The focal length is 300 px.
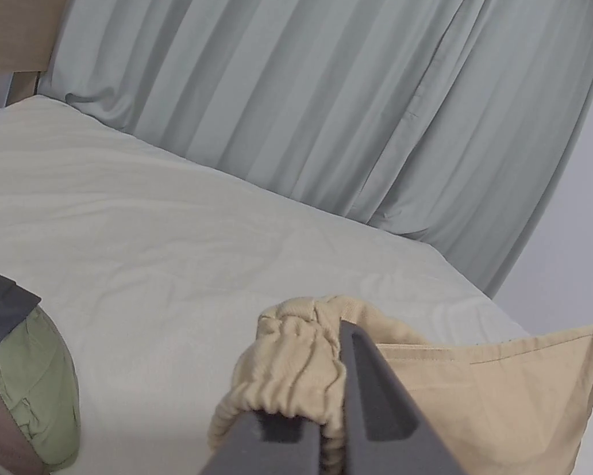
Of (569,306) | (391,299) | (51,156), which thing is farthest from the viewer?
(569,306)

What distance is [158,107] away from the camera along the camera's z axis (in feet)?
3.183

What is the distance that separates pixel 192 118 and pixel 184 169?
220 mm

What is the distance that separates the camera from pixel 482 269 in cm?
176.8

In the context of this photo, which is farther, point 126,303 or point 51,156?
point 51,156

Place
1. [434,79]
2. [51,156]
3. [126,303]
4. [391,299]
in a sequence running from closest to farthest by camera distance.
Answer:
1. [126,303]
2. [51,156]
3. [391,299]
4. [434,79]

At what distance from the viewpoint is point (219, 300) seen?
1.683ft

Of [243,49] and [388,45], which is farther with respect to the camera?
[388,45]

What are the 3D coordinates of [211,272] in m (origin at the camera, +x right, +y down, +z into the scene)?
(-0.159, 0.069, 0.565)

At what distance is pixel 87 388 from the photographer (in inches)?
10.97

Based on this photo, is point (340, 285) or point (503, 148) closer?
point (340, 285)

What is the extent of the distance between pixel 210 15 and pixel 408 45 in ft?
2.662

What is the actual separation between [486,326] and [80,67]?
5.305 feet

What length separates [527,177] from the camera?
149.3 centimetres

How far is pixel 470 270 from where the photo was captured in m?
1.746

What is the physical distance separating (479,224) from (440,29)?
1.124 meters

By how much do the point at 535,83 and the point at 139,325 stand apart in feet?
6.510

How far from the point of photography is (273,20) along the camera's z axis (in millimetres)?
884

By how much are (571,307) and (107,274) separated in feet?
7.354

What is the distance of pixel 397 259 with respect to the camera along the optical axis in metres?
1.133

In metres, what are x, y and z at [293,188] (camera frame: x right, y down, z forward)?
(-0.012, -0.203, 1.247)

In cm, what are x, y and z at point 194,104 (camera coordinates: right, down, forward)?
(-38.5, -47.2, 99.7)

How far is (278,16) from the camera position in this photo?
2.896 feet
